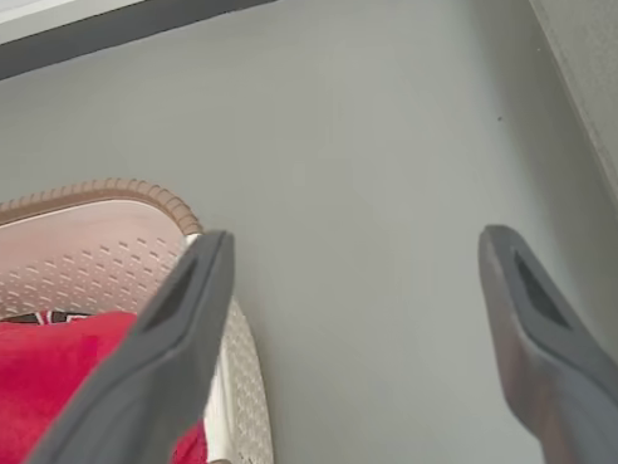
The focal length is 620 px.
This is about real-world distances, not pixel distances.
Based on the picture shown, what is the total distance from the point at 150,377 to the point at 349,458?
0.342 m

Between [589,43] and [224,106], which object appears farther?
[224,106]

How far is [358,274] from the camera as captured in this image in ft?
1.524

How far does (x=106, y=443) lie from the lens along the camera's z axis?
8.1 centimetres

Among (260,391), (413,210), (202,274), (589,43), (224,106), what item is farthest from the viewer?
(224,106)

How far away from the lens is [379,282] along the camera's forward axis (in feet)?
1.498

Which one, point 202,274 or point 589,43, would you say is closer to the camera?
point 202,274

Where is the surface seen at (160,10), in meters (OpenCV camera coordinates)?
(-0.143, -0.217, 0.627)

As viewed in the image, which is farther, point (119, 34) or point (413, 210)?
point (119, 34)

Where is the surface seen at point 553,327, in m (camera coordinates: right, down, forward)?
(0.037, 0.014, 0.089)

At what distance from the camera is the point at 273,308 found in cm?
47.6

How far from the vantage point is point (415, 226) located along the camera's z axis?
1.537 feet

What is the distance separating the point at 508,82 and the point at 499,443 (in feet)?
0.948

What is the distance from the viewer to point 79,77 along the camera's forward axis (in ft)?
2.180

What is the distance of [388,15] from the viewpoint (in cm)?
57.6

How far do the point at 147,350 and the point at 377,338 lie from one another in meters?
0.355

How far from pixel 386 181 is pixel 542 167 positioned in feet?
0.400

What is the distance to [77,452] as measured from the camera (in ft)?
0.258

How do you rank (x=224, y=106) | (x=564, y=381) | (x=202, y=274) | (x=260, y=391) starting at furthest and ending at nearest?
1. (x=224, y=106)
2. (x=260, y=391)
3. (x=202, y=274)
4. (x=564, y=381)

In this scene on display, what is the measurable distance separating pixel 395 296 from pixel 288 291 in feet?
0.275

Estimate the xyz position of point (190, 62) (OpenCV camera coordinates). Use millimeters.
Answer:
(-114, -167, 627)

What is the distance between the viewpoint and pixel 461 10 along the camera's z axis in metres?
0.551

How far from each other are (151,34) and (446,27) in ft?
0.989
